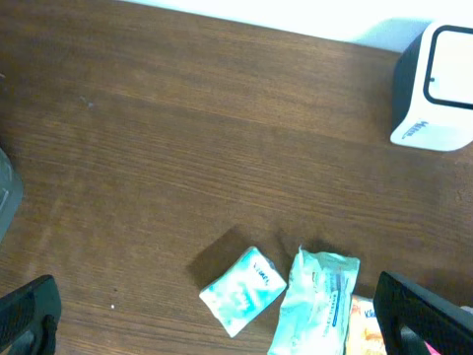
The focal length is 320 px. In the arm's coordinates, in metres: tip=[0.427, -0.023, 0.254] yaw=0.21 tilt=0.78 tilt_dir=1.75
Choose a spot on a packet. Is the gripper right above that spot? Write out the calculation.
Packet: pixel (243, 291)
Where the gripper would land: (211, 288)
Offset right in the image ≈ 0.032 m
Offset up in the image ≈ -0.003 m
Image right, in the arm's axes = (cos(yaw), sin(yaw)) = (cos(0.21), sin(0.21)) = (0.978, 0.208)
Image up, in the arm's axes = (-sin(yaw), cos(yaw)) = (-0.208, 0.978)
Move = offset right × image right + offset up × image up = 0.032 × (0.978, 0.208) + (-0.003) × (-0.208, 0.978) = (0.032, 0.004) m
Target = tip + move = (0.427, -0.023) + (0.032, 0.004) = (0.459, -0.019) m
Distance to move = √(0.032² + 0.004²) = 0.032 m
Lined up (within 0.02 m)? 0.032 ≥ 0.02, so no
